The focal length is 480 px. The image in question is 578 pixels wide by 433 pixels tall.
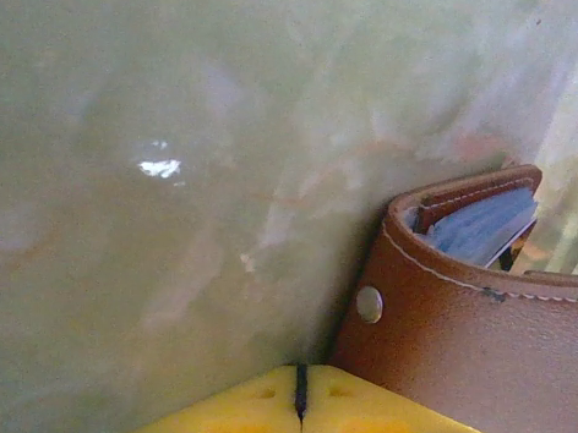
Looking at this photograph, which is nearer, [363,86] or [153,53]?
[153,53]

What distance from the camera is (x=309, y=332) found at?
0.091 m

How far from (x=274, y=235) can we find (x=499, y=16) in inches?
2.11

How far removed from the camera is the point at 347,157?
69mm

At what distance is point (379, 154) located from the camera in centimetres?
7.5

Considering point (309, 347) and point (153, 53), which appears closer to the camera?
point (153, 53)

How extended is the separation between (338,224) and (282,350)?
2.6cm

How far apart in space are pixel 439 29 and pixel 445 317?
0.044 meters

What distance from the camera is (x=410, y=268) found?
0.076 meters

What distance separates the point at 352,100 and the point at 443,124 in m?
0.030

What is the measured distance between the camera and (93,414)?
0.058 meters

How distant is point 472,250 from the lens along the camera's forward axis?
0.099m

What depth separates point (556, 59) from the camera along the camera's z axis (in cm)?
11.0

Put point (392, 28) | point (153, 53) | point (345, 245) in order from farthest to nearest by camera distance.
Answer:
1. point (345, 245)
2. point (392, 28)
3. point (153, 53)

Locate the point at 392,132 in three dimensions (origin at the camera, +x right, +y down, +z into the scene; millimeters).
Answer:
(16, -13, 74)

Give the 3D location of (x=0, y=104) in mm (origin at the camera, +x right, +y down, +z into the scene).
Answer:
(-20, -8, 34)

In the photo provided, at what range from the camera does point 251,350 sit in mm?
78

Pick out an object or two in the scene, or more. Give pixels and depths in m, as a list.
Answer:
- card holder (492, 346): 0.078 m
